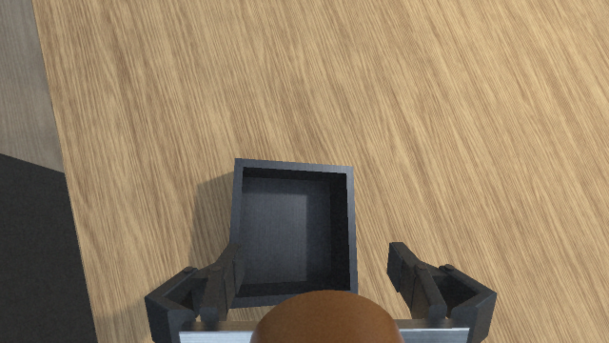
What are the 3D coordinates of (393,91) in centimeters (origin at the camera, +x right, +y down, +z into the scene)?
(11.2, -10.0, 31.1)

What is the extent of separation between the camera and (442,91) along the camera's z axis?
13.11 inches

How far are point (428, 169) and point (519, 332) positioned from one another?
0.212 m

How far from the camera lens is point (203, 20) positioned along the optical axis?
0.869 feet

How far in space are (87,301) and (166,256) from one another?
2.633ft

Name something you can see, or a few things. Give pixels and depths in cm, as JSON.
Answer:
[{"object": "tray", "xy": [293, 230], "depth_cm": 23.9}]

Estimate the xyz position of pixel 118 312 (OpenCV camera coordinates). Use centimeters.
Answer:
(-14.6, 11.1, 19.4)

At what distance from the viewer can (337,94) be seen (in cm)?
28.9

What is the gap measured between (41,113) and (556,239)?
151.5 centimetres

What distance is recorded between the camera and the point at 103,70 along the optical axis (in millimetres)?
228

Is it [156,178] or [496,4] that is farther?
[496,4]

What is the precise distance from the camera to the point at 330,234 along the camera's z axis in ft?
0.813

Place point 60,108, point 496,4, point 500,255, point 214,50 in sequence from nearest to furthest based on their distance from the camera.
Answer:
point 60,108 < point 214,50 < point 500,255 < point 496,4

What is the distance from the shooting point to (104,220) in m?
0.204

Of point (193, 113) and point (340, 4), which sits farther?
point (340, 4)

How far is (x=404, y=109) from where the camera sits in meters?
0.310

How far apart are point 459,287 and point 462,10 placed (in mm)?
431

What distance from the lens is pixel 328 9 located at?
1.025 ft
